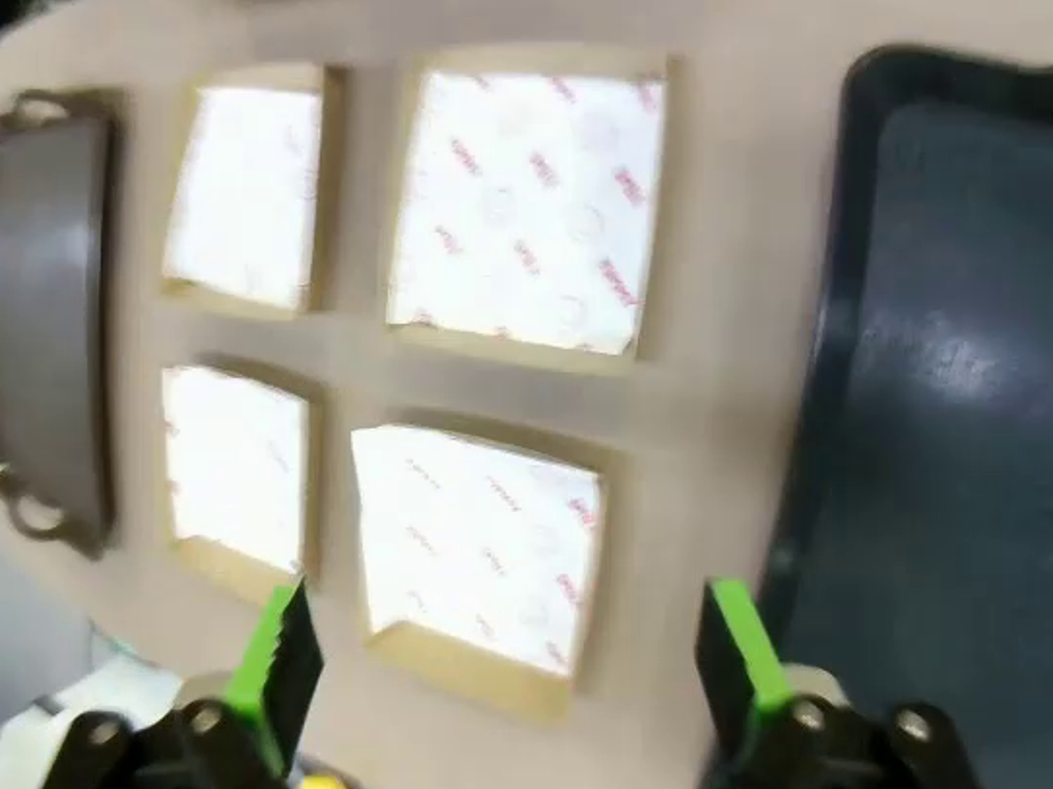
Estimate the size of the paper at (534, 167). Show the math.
True size: about 13.3 cm
Endpoints: (510, 338), (547, 75)
Size in pixels = sqrt((547 - 510)^2 + (338 - 75)^2) = 266 px
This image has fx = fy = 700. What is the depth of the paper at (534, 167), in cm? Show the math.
Depth = focal length * true size / size in pixels = 700 * 13.3 / 266 = 35.0 cm
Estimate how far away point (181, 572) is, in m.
0.506
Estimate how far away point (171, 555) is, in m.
0.508
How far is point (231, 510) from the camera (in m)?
0.461
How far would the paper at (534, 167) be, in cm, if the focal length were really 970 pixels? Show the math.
Depth = focal length * true size / size in pixels = 970 * 13.3 / 266 = 48.5 cm
